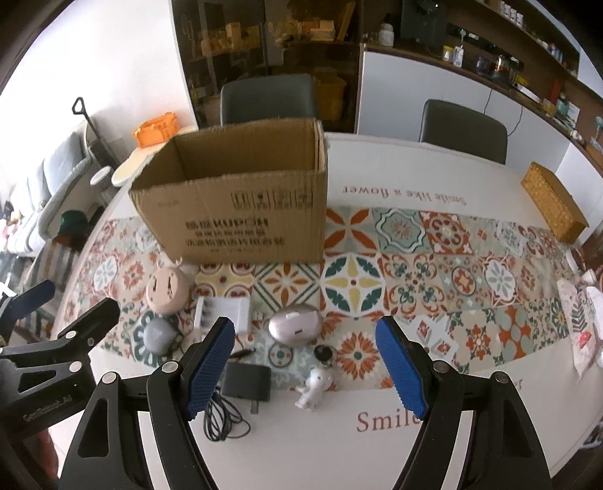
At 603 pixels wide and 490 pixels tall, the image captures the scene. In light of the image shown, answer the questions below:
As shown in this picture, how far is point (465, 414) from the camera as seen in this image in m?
0.194

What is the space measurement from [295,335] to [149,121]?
1.788 m

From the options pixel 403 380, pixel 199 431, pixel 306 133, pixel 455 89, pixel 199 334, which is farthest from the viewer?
pixel 455 89

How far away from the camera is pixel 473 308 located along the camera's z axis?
0.275m

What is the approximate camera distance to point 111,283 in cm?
31.7

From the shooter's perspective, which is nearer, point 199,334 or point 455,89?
point 199,334

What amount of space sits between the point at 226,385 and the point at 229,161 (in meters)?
0.324

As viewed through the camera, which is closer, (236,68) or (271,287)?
(271,287)

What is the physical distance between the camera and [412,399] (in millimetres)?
67

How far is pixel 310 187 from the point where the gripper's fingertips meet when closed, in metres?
0.134

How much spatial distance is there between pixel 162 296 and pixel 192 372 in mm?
247

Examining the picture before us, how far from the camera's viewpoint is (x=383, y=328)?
0.105 meters

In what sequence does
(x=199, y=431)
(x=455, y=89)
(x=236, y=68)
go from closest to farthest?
(x=199, y=431) < (x=455, y=89) < (x=236, y=68)

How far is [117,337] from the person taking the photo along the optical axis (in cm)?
26.1

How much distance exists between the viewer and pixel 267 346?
0.867 ft

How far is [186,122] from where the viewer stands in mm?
1276

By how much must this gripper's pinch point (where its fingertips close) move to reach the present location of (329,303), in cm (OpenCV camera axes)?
(3.0, 2.0, 16.5)

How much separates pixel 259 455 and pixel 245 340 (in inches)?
5.73

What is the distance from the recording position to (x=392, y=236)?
35.5 cm

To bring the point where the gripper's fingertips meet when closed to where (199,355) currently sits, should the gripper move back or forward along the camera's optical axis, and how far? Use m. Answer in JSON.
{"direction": "back", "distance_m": 0.049}

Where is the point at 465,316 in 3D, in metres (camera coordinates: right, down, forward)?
(0.232, 0.081, 0.271)

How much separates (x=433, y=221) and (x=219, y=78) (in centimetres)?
119.3

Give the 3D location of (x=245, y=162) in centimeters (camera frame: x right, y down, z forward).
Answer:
(-9.6, -15.7, 34.6)

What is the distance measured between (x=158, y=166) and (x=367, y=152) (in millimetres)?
451

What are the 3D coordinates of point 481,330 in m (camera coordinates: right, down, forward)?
(0.257, 0.103, 0.255)

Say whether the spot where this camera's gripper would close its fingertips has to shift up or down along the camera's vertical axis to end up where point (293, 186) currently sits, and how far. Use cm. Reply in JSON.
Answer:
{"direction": "up", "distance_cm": 10.6}
